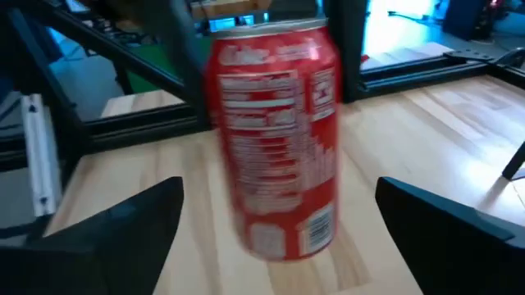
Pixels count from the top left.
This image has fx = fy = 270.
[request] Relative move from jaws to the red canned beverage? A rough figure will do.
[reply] left 1 cm / up 5 cm / forward 0 cm
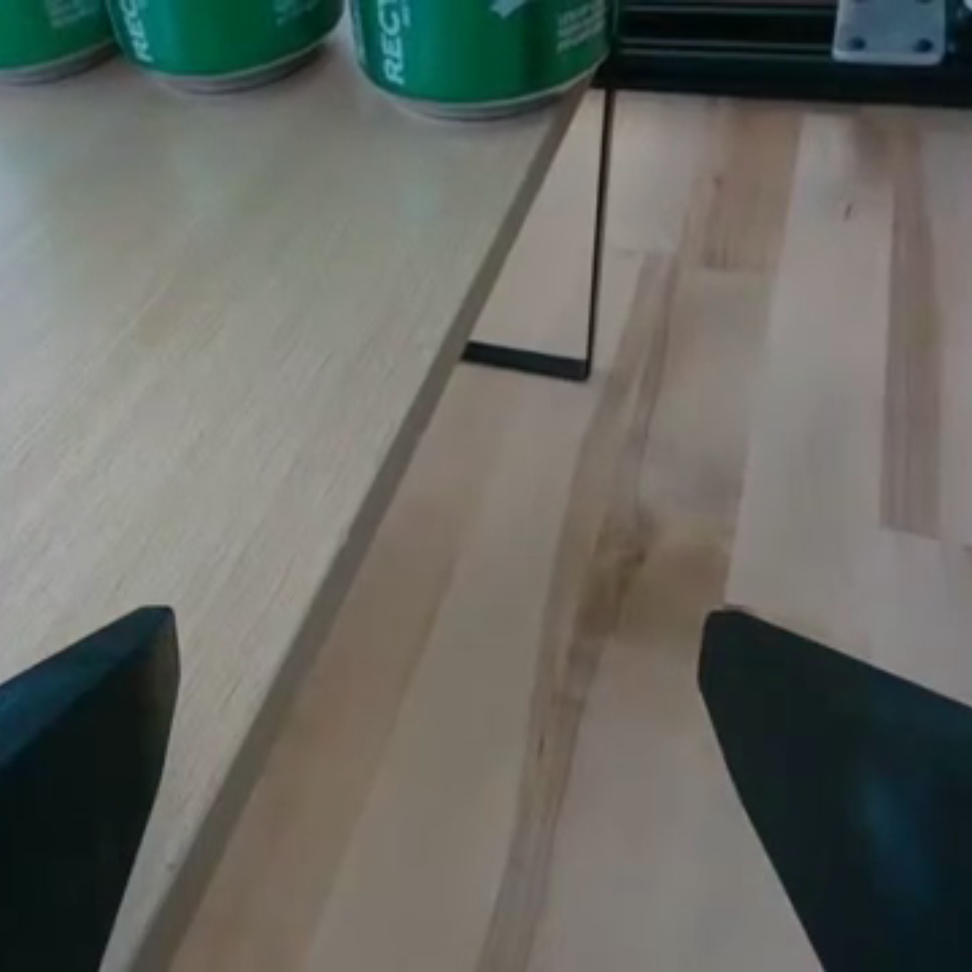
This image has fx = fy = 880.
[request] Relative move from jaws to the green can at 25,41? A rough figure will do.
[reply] left 10 cm / up 9 cm / forward 17 cm
